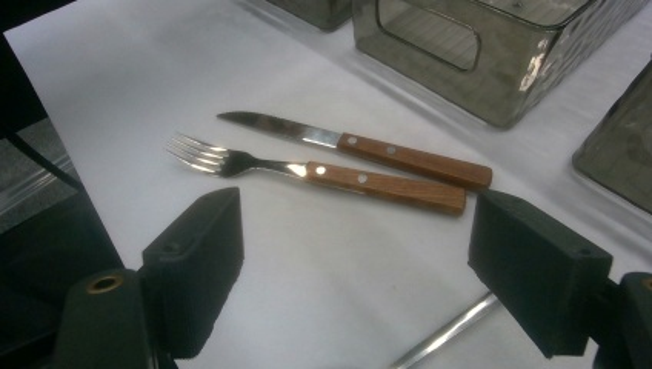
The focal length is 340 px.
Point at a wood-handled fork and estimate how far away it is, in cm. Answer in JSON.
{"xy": [220, 162], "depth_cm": 24.2}
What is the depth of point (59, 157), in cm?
119.7
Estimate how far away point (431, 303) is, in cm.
17.2
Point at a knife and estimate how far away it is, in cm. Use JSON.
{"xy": [468, 174], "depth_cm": 19.8}
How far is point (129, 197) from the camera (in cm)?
23.7
